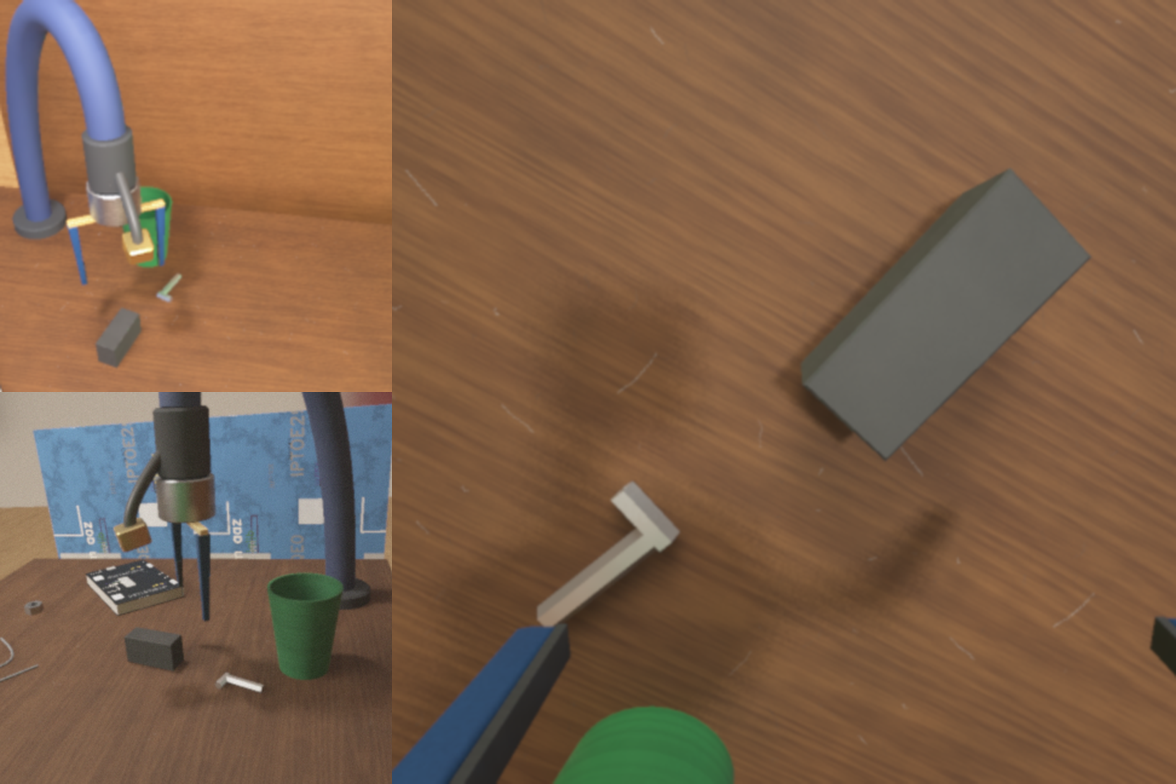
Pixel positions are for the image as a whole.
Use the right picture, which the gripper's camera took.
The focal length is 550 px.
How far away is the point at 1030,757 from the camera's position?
0.20 metres

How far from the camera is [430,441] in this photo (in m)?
0.18

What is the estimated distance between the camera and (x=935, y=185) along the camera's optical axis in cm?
15.8

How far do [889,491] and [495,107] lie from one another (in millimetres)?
161

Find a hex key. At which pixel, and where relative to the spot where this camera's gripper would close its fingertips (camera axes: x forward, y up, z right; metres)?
(614, 557), offset (0.081, -0.010, -0.066)

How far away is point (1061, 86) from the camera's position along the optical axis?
0.15 m

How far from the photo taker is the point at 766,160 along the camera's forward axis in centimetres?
15.7

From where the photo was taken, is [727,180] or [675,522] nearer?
[727,180]

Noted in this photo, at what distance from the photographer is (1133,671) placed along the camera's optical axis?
0.19m

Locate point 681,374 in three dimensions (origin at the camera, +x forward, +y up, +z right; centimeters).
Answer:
(17.0, 0.5, -3.1)

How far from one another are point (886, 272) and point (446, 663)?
0.20 metres

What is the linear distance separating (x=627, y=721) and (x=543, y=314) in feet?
0.45

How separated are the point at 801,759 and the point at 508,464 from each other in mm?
145

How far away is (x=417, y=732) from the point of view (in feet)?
0.65

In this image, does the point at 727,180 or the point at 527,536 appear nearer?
the point at 727,180

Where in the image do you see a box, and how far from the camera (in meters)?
[941, 310], 0.128 meters

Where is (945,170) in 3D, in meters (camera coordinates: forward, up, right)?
(0.157, 0.064, 0.047)

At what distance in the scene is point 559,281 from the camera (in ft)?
0.54
